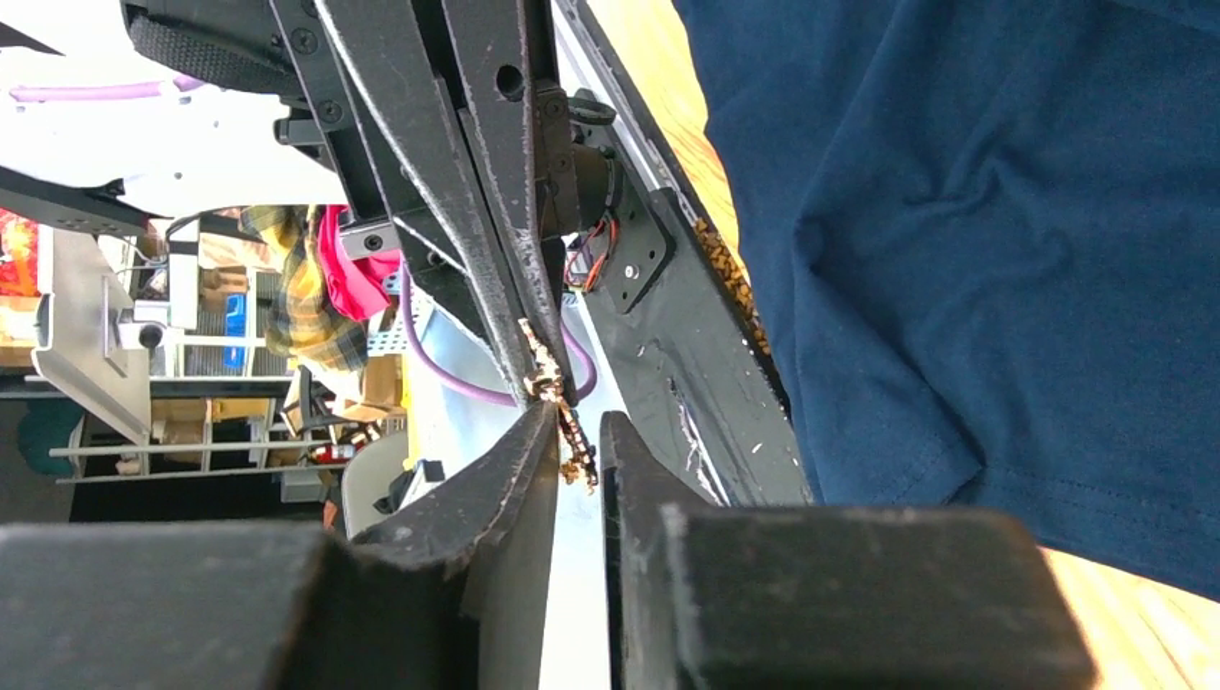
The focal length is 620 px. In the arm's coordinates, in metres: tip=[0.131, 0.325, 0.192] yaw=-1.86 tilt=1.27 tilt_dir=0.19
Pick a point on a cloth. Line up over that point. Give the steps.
Cloth: at (967, 144)
Spot straight below the gripper: (952, 415)
Offset right in the picture ≈ 0.015 m
Offset up in the picture ≈ 0.106 m
Picture right, in the arm's axes = (cos(yaw), sin(yaw)) = (cos(-1.86), sin(-1.86)) = (-0.285, -0.958)
Picture up, in the arm's axes = (-sin(yaw), cos(yaw)) = (0.958, -0.285)
Move = offset right × picture right + offset up × picture up = 0.015 × (-0.285, -0.958) + 0.106 × (0.958, -0.285) = (0.097, -0.045) m
Goal = tip + move = (0.131, 0.325) + (0.097, -0.045) = (0.228, 0.280) m
Length of the move = √(0.097² + (-0.045)²) = 0.107 m
Lined up before moving (within 0.02 m)? 0.107 ≥ 0.02, so no
